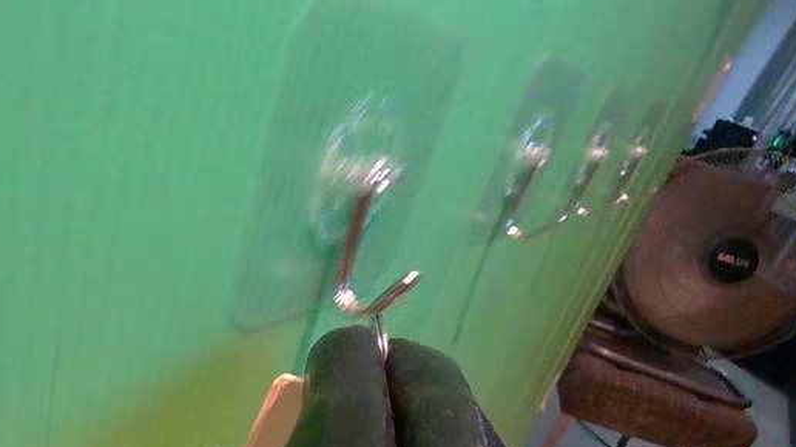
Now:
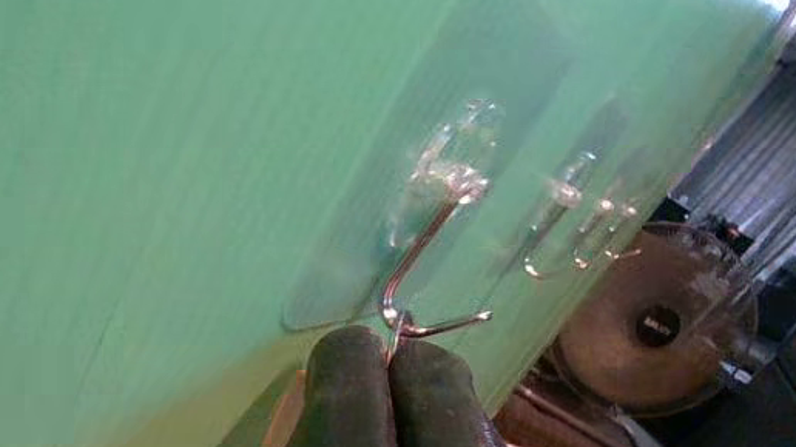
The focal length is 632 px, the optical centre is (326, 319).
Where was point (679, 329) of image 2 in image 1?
[759, 259]
